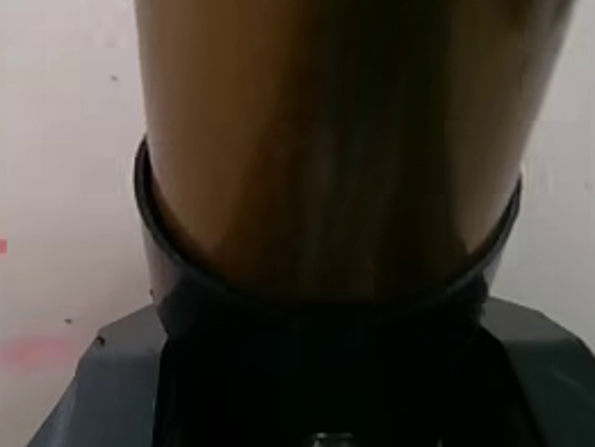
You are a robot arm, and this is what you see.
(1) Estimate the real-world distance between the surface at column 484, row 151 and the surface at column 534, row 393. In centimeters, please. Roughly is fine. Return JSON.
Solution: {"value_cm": 2}
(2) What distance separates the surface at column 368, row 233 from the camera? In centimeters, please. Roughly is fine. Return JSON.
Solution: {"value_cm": 6}
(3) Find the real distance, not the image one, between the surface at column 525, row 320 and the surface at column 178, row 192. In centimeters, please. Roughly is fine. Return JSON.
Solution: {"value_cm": 3}
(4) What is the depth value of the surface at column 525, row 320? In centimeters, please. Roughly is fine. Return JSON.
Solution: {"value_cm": 8}
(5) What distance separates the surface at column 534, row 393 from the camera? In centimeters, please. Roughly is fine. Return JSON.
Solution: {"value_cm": 7}
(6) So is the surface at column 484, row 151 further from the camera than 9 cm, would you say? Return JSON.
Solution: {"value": false}
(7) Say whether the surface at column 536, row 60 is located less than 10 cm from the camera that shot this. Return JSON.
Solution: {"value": true}
